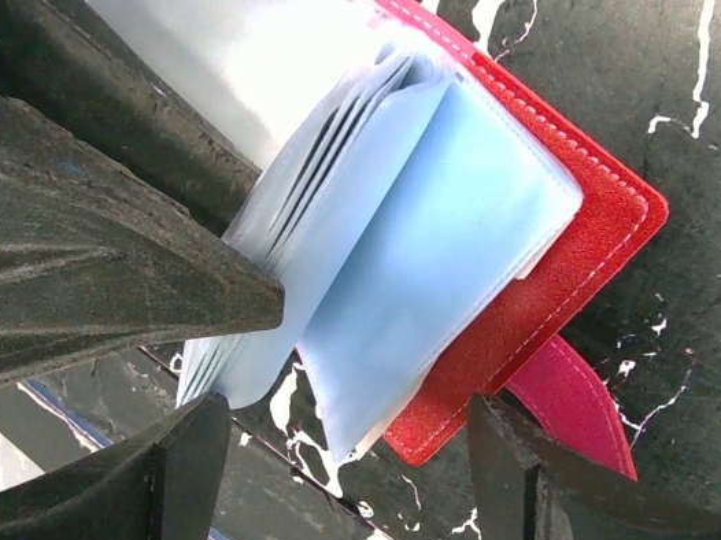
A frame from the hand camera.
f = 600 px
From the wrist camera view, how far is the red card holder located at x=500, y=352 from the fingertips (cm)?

About 4.1 centimetres.

